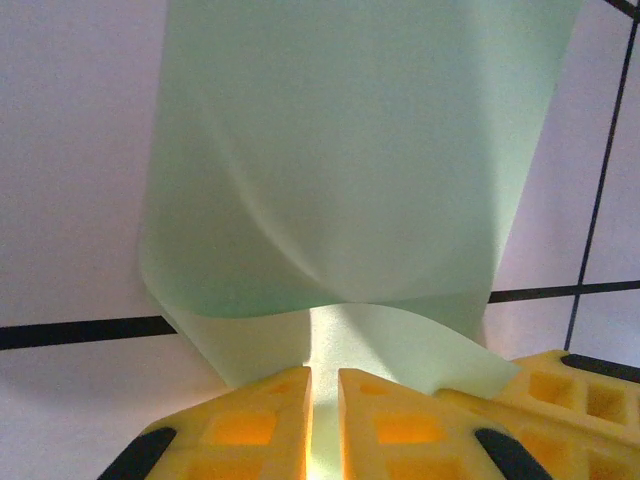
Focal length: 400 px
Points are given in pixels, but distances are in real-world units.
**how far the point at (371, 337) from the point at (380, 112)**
It's about 5.6 cm.

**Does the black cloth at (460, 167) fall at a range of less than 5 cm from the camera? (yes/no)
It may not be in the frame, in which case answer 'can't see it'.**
can't see it

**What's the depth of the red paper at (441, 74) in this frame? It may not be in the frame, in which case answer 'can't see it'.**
can't see it

